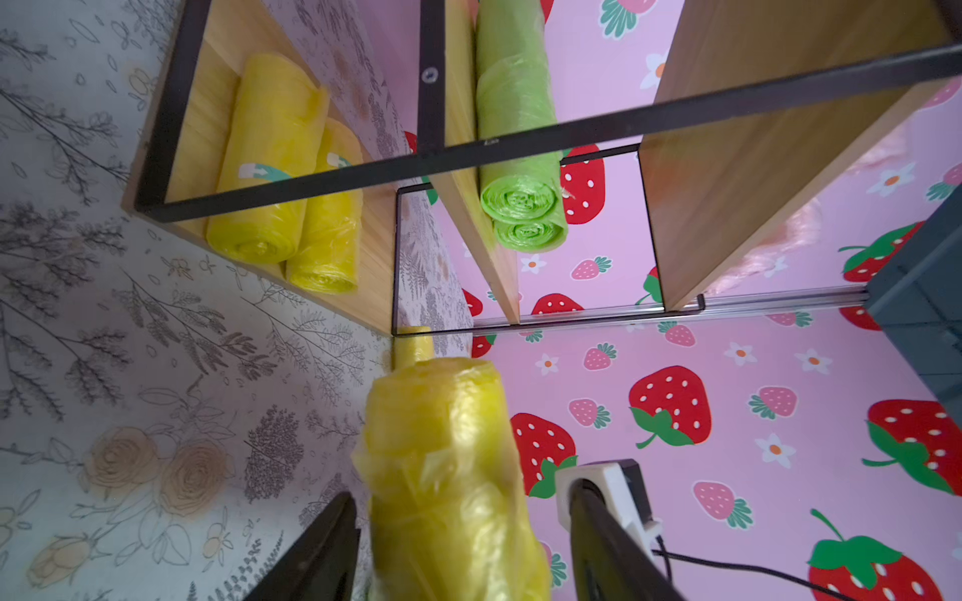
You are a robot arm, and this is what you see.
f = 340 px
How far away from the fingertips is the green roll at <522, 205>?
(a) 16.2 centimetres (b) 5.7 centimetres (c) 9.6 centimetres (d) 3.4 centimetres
a
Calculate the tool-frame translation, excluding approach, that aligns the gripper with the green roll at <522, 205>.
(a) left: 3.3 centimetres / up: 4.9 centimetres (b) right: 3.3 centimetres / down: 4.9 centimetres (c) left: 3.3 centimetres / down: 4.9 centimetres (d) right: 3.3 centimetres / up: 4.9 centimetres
d
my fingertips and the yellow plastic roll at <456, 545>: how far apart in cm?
1.3 centimetres
